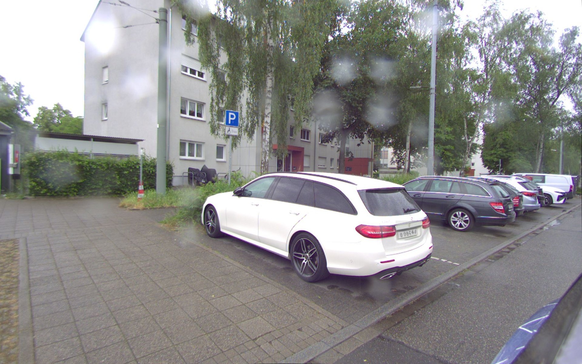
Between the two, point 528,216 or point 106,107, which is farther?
point 106,107

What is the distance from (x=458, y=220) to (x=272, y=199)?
6187mm

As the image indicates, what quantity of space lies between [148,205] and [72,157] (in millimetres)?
4699

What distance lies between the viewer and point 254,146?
21.9 meters

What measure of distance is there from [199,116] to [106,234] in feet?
56.7

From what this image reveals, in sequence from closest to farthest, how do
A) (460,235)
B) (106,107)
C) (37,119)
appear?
1. (460,235)
2. (106,107)
3. (37,119)

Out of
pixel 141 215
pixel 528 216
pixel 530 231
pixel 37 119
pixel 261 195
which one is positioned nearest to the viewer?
pixel 261 195

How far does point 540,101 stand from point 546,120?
1.97 metres

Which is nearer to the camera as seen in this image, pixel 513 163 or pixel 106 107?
pixel 106 107

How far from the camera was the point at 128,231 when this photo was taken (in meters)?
6.47

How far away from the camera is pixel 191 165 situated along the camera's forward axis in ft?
65.8

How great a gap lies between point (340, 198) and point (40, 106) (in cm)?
8334

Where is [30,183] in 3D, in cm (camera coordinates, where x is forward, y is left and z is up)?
(1058, 901, -17)

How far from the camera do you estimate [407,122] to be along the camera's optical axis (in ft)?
65.1

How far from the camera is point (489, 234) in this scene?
7.92m

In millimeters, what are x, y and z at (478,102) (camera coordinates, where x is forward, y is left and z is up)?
(26776, -17035, 6496)

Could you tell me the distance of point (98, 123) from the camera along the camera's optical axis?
75.0 feet

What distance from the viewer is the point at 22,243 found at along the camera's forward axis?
17.0ft

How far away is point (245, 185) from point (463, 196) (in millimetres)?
6222

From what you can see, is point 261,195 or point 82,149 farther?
point 82,149

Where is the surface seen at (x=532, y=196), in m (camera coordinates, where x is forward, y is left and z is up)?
(11.32, -9.22, -0.65)

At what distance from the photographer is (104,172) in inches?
473

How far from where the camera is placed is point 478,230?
819cm
